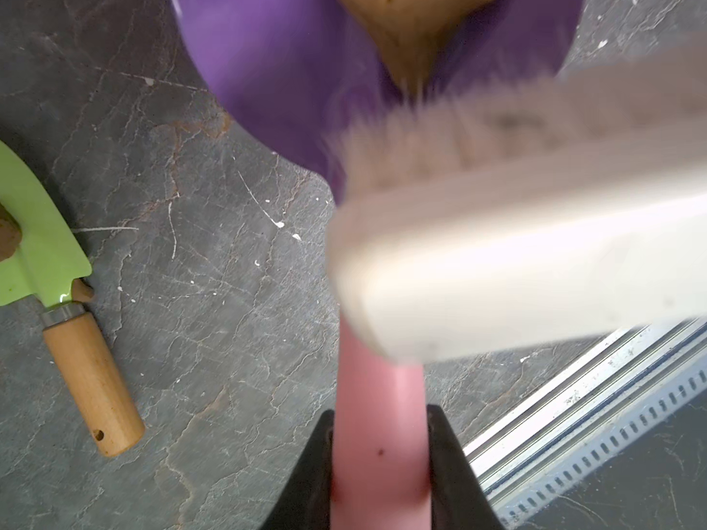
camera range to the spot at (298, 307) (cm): 22.4
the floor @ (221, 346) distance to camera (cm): 23.1
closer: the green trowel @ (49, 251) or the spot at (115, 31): spot at (115, 31)
